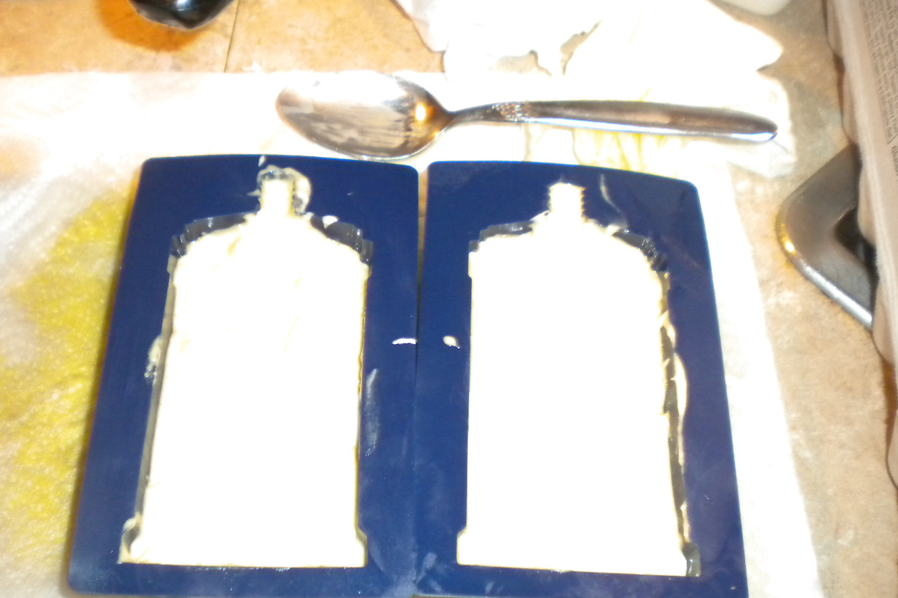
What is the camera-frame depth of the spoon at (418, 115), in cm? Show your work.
Edge pixels: (281, 90), (767, 141)
Real size parallel to the image plane ~ 18.1 cm
Apparent size = sqrt((767 - 281)**2 + (141 - 90)**2) = 489 px
Focal length ~ 1010 px
Distance from the camera = focal length * real size / apparent size = 1010 * 18.1 / 489 = 37.4 cm
